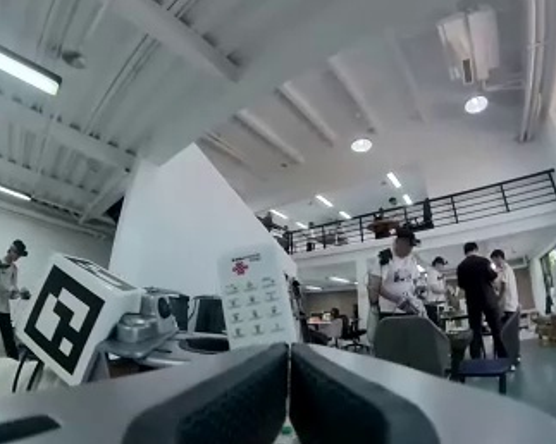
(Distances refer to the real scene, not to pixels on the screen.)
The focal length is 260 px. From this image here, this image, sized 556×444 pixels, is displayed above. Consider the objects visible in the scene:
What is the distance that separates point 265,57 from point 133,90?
52.68 inches

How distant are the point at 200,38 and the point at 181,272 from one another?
2652mm

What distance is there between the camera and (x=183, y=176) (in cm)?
353.1

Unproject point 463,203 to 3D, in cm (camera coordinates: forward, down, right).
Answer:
(543.6, -42.4, 448.3)

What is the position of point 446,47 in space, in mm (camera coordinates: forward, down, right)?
(3736, -3259, 3122)

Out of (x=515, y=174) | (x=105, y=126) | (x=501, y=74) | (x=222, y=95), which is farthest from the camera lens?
(x=515, y=174)

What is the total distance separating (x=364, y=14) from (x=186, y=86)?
1552mm

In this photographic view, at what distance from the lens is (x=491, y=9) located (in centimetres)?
278.5

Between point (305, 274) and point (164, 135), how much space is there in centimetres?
590.8

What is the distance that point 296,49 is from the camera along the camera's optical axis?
5.086 ft

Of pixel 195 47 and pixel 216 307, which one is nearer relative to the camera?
pixel 195 47

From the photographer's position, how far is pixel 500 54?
3.50 m

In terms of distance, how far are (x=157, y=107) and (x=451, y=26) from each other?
16.140 feet

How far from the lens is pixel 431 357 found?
118.1 cm

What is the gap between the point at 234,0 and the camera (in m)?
1.39

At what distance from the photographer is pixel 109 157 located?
112.48 inches

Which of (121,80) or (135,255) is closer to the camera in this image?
(121,80)

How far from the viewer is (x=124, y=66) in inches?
72.60

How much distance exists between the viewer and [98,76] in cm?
191.3

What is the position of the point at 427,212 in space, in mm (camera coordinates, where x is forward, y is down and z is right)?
(5919, -227, 3735)

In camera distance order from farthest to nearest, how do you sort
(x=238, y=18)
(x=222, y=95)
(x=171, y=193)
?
(x=171, y=193)
(x=222, y=95)
(x=238, y=18)

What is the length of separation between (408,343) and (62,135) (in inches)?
150.85

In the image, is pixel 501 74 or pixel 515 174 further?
pixel 515 174
